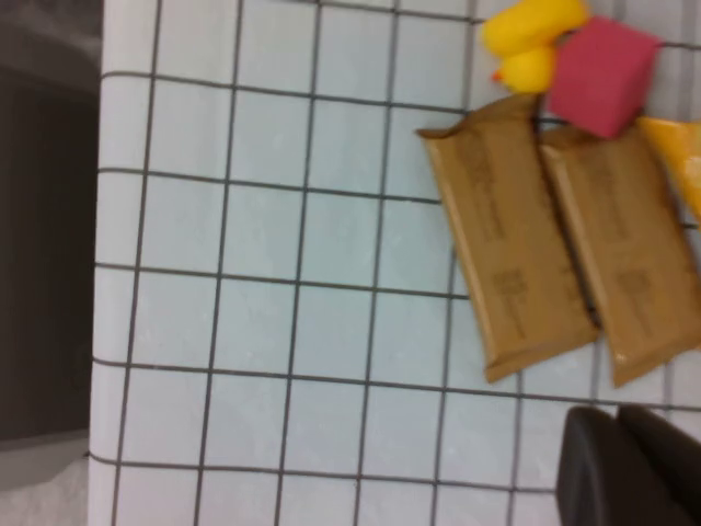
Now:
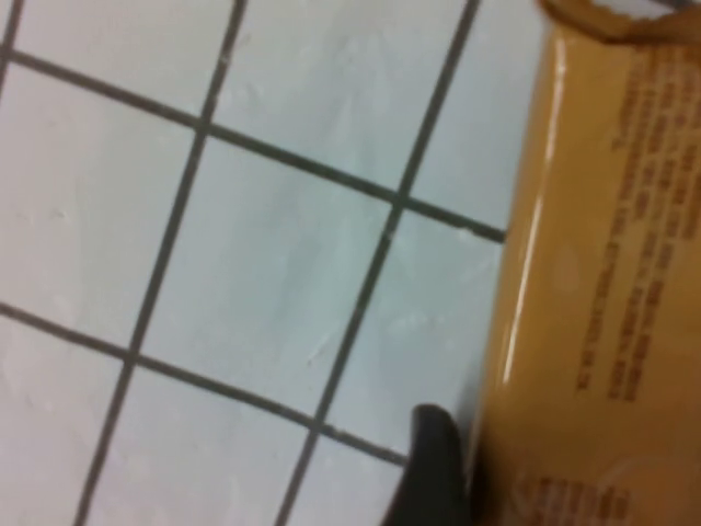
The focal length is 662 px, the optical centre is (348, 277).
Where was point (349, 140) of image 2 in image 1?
[358, 184]
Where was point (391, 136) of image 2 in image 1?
[372, 179]
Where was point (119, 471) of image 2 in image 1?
[299, 341]
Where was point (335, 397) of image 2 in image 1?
[378, 284]
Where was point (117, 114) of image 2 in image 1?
[269, 197]
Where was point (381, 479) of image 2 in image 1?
[405, 312]
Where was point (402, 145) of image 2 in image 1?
[377, 181]
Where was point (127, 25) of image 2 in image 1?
[267, 164]
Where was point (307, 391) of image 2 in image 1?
[366, 285]
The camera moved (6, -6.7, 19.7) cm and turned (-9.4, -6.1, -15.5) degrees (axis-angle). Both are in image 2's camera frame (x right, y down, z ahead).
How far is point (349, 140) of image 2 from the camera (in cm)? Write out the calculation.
Same point in image 1: (358, 184)
Lens distortion: small
Corrected for the turn = (358, 184) rotated by (9.4, 6.1, 15.5) degrees = (471, 86)
Shift in x = 471 - 349 = 122 px
Pixels from centre = 471 - 348 = 123 px
Depth = (focal length * move right - pixels from centre * move ahead) / shift = (662 * 6 - 123 * 19.7) / 122 = (3972 - 2423.1) / 122 = 1548.9 / 122 = 12.7 cm
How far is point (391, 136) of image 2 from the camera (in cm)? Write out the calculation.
Same point in image 1: (372, 179)
Lens distortion: small
Corrected for the turn = (372, 179) rotated by (9.4, 6.1, 15.5) degrees = (487, 84)
Shift in x = 487 - 391 = 96 px
Pixels from centre = 487 - 348 = 139 px
Depth = (focal length * move right - pixels from centre * move ahead) / shift = (662 * 6 - 139 * 19.7) / 96 = (3972 - 2738.3) / 96 = 1233.7 / 96 = 12.9 cm
